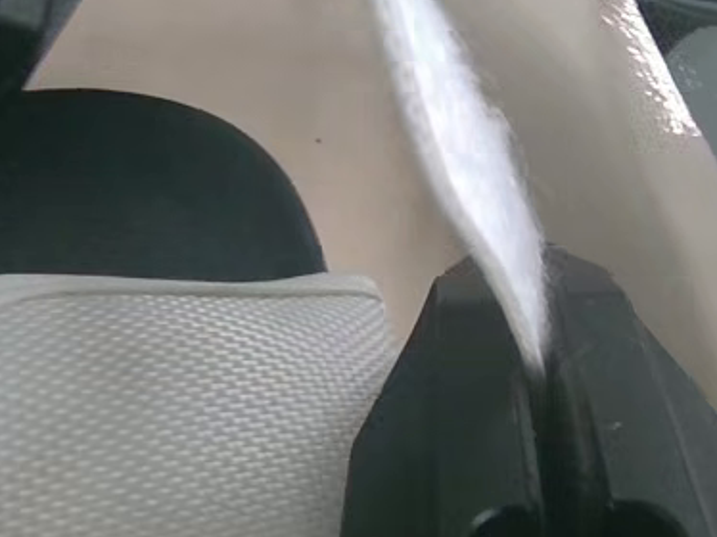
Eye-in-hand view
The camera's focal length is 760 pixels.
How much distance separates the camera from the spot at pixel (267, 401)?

The camera is 92 millimeters from the spot at pixel (267, 401).

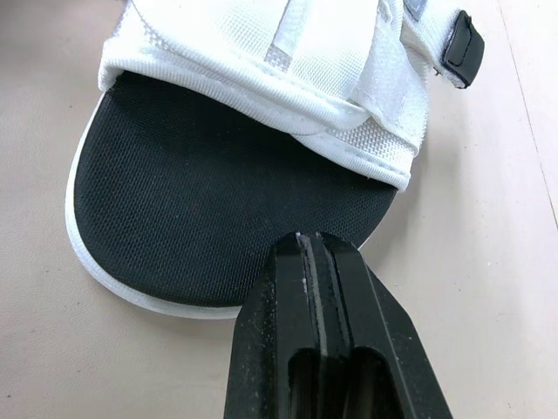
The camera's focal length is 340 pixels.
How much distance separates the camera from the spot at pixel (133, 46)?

The camera is 79 millimeters from the spot at pixel (133, 46).

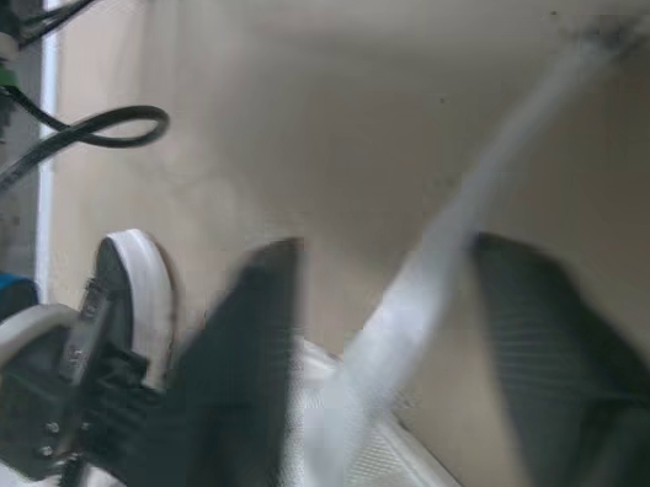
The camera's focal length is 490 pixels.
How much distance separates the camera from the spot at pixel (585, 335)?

The camera is 65 millimeters from the spot at pixel (585, 335).

